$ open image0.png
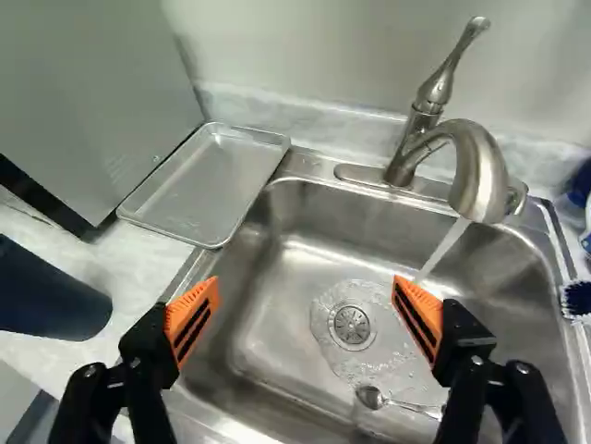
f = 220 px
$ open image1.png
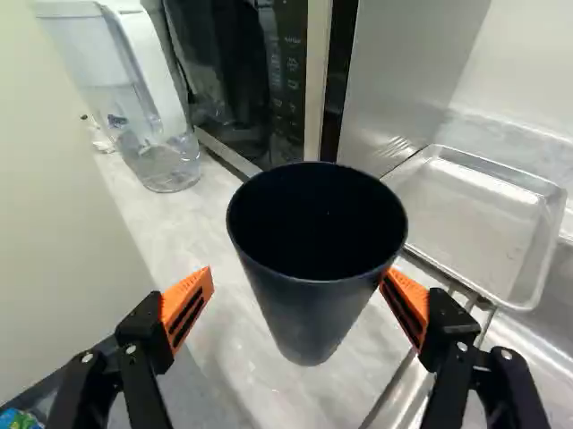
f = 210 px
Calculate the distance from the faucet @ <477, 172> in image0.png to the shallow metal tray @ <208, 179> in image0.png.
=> 476 mm
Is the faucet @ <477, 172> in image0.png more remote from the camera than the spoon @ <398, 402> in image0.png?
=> no
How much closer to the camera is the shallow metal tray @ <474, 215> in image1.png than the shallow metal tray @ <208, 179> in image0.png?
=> 138 mm
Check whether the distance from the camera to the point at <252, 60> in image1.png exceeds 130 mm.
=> yes
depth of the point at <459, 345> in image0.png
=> 109 mm
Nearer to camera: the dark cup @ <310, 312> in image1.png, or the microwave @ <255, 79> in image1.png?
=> the dark cup
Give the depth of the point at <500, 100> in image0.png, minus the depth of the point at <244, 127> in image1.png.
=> 75 mm
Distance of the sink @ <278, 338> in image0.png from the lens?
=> 503 mm
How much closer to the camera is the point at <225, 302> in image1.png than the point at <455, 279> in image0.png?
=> 260 mm
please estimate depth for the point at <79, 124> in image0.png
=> 315 mm
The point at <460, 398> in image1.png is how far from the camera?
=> 84 mm
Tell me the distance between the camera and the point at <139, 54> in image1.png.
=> 212 mm
